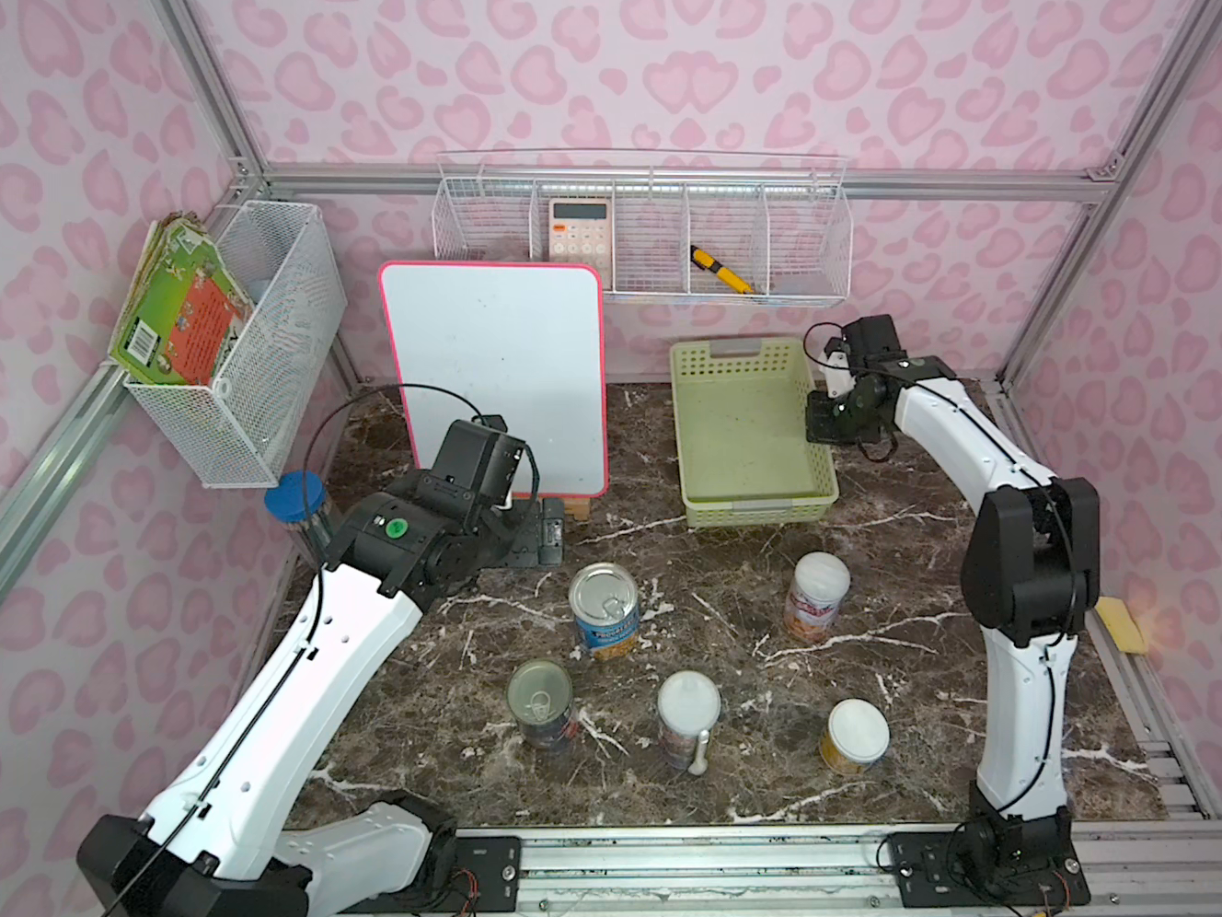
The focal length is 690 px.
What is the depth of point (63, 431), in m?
0.65
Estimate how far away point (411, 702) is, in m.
0.87
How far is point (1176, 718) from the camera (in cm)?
89.9
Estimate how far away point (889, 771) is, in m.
0.82
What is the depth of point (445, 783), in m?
0.81
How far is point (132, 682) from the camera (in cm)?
75.7
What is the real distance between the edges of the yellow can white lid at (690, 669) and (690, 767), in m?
0.12
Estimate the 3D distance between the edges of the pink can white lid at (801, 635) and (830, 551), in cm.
12.1
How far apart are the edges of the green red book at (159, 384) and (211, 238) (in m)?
0.17
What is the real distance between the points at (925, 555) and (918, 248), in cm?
47.3
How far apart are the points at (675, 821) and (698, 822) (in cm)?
2.6
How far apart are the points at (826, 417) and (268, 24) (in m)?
0.85
